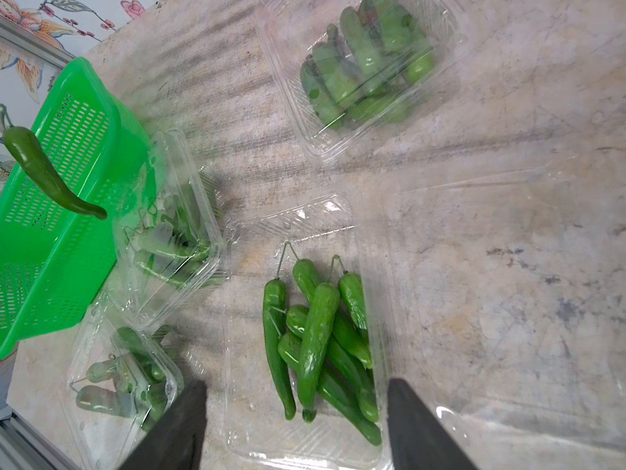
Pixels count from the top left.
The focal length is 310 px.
Is the green basket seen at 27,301 rightward of where the gripper currently is? Write 1 for yes and 0 for no. Answer: 0
I need to line up with the container seen at 304,1. How far sideways? [centimetres] Answer: right by 0.7 centimetres
What's the depth of the green basket in this frame? [centimetres] Answer: roughly 38.2 centimetres
what depth is the container seen at 304,1 at
[centimetres] Answer: roughly 36.5 centimetres
